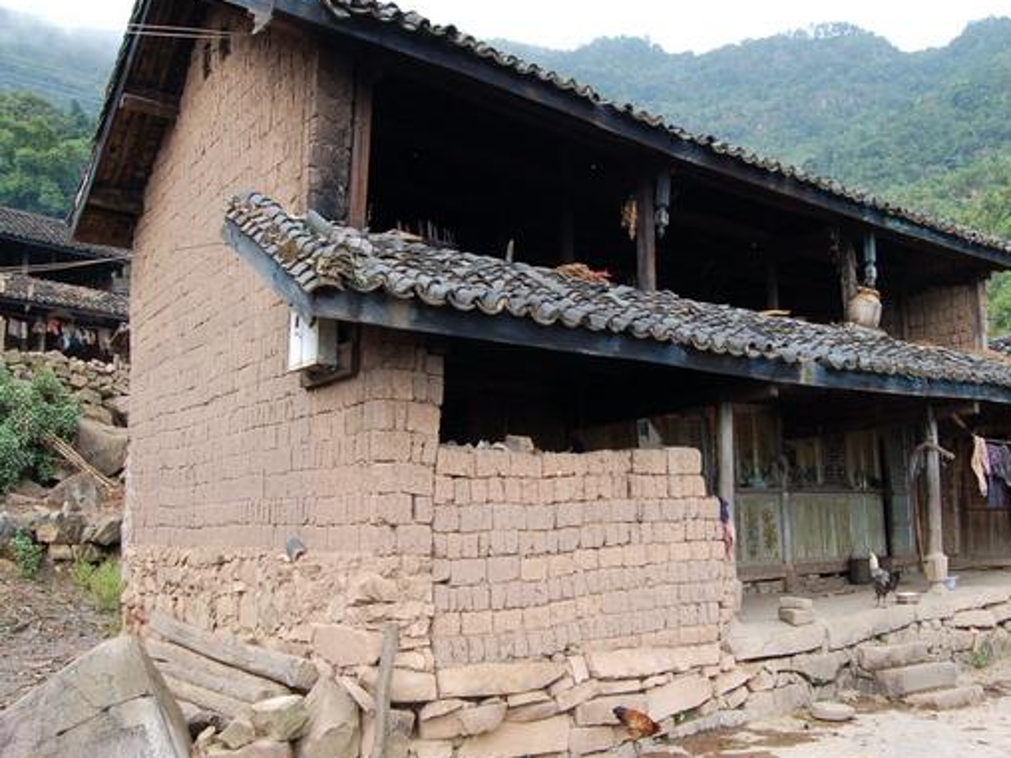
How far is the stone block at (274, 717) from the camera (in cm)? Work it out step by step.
Opposite edges: (248, 717), (308, 717)
True size: about 35.7 cm
Size in pixels = 308 - 248 = 60 px
Focal length: about 970 px
Distance from the camera = focal length * true size / size in pixels = 970 * 35.7 / 60 = 577.1 cm
